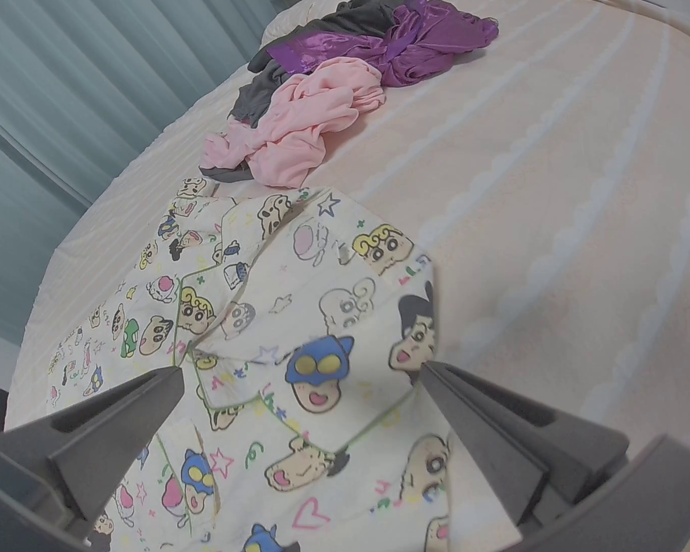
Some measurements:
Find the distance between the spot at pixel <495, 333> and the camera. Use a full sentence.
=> From the lens, the spot at pixel <495, 333> is about 14.8 cm away.
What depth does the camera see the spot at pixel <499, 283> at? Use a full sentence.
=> Looking through the camera, the spot at pixel <499, 283> is about 15.9 cm away.
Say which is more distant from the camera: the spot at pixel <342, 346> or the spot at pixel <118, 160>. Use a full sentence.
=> As for the spot at pixel <342, 346> and the spot at pixel <118, 160>, the farther away is the spot at pixel <118, 160>.
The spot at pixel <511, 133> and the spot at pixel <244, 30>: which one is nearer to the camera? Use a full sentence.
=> Between the spot at pixel <511, 133> and the spot at pixel <244, 30>, the one more in the foreground is the spot at pixel <511, 133>.
